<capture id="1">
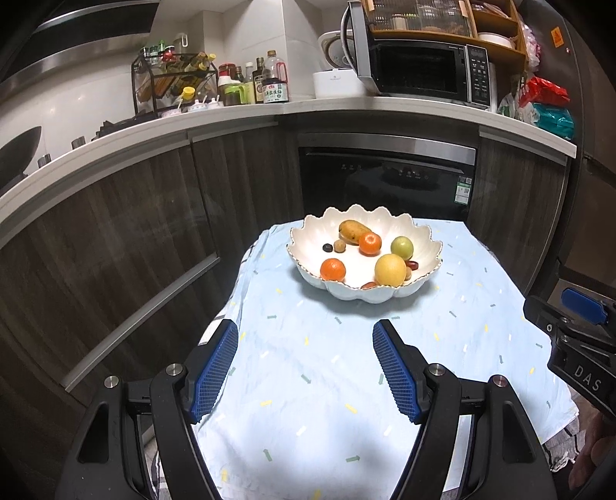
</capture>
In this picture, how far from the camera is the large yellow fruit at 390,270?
Depth: 358 millimetres.
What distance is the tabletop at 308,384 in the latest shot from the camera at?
The depth is 260 millimetres.
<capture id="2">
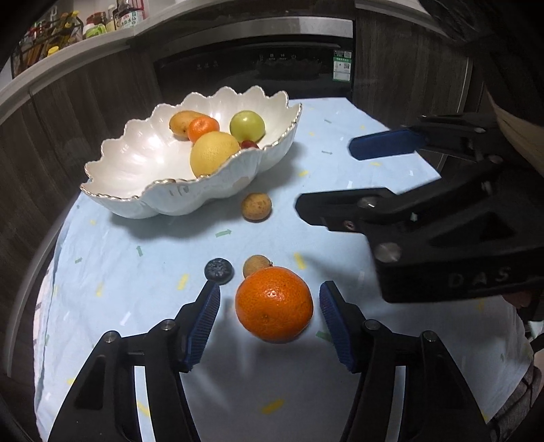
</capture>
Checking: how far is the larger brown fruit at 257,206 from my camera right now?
177 millimetres, roughly.
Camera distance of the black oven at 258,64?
I'd say 410 millimetres.
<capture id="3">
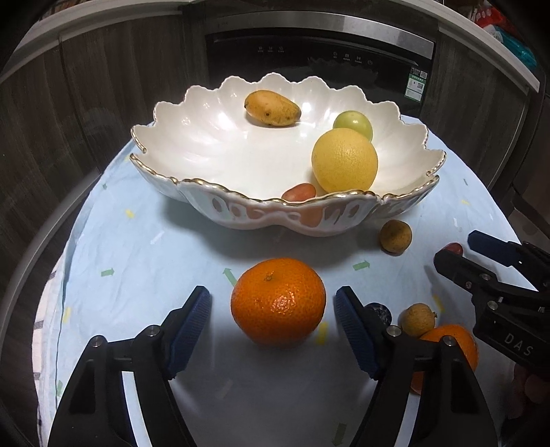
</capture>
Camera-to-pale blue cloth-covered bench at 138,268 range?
130 millimetres or so.
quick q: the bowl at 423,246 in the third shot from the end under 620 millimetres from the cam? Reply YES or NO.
YES
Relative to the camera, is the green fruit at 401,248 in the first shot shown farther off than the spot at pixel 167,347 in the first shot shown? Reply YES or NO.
NO
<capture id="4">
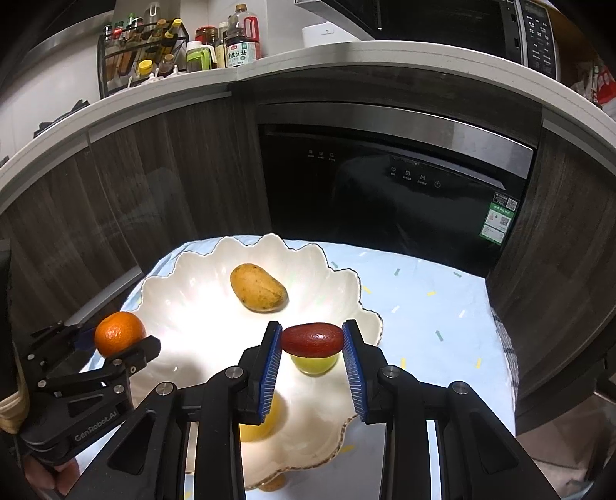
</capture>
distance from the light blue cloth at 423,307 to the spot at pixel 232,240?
roughly 267 millimetres
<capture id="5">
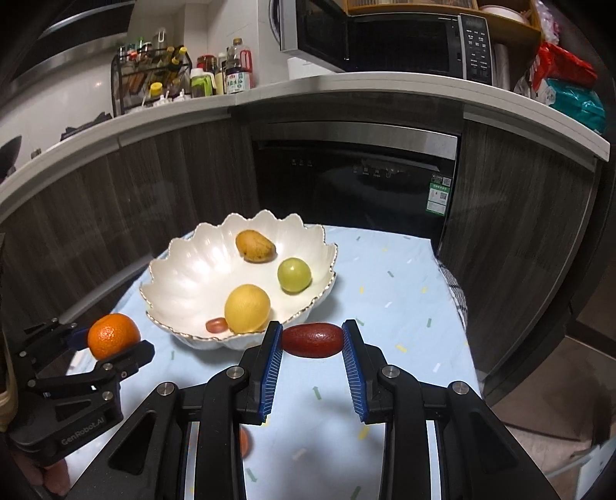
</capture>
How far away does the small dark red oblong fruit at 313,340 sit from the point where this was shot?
Approximately 108 millimetres.
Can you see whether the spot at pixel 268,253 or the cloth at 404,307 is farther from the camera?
The spot at pixel 268,253, by depth.
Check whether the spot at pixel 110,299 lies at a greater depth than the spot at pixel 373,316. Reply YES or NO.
YES
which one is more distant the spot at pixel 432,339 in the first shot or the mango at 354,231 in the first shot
Probably the mango at 354,231 in the first shot.
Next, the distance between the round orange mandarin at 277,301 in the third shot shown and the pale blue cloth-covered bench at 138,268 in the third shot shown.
Around 109 millimetres.
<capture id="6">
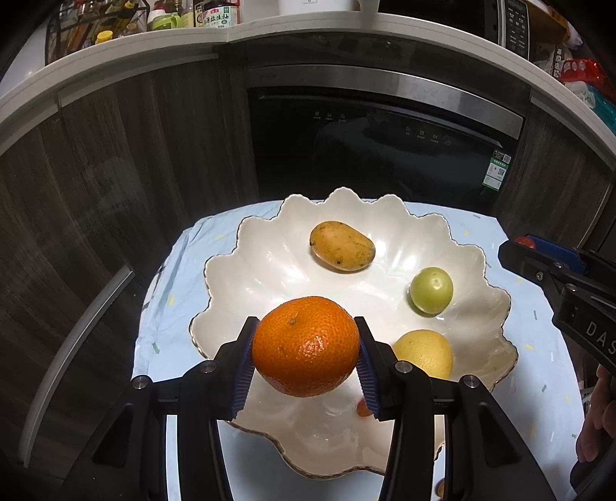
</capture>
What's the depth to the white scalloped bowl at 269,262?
Estimated at 242 millimetres.
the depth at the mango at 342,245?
Roughly 244 millimetres.
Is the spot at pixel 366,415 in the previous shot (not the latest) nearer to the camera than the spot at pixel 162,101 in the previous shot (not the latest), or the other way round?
The spot at pixel 366,415 in the previous shot (not the latest), I think.
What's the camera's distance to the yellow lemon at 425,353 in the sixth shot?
The camera is 148 millimetres from the yellow lemon at 425,353 in the sixth shot.
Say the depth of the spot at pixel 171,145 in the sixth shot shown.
Depth: 361 millimetres.
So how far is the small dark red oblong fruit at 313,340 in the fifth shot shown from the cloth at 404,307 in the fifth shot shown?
It's about 237 millimetres.
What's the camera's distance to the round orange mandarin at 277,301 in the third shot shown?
I'd estimate 86 millimetres.
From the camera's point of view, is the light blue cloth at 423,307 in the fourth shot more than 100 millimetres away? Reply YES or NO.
YES
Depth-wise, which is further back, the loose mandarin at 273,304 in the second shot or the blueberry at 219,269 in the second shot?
The blueberry is the farther one.
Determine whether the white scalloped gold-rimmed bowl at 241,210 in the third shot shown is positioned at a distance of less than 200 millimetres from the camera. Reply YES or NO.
YES
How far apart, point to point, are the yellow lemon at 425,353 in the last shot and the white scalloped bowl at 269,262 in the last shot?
About 170 millimetres, straight-line.
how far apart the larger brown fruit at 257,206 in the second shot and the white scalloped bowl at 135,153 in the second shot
Approximately 235 millimetres.
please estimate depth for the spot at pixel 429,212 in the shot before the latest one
Close to 459 millimetres.
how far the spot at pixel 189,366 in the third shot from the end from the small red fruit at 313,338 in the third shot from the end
About 204 millimetres.
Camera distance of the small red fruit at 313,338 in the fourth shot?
Maybe 106 millimetres.
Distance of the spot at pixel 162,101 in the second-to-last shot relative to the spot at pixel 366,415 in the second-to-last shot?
Estimated: 994 millimetres.
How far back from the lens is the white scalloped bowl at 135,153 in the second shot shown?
Somewhere near 259 millimetres.
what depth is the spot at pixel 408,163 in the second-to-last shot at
It's 435 millimetres away.
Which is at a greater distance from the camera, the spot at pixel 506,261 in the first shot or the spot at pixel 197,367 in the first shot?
The spot at pixel 506,261 in the first shot, by depth.
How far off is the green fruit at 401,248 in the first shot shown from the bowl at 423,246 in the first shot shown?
Estimated: 48 millimetres.
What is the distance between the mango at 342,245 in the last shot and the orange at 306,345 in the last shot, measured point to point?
About 174 millimetres, straight-line.
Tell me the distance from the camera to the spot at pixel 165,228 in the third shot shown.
The spot at pixel 165,228 in the third shot shown sits about 154 millimetres away.
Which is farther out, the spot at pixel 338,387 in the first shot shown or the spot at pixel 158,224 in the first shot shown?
The spot at pixel 158,224 in the first shot shown, it's more distant.
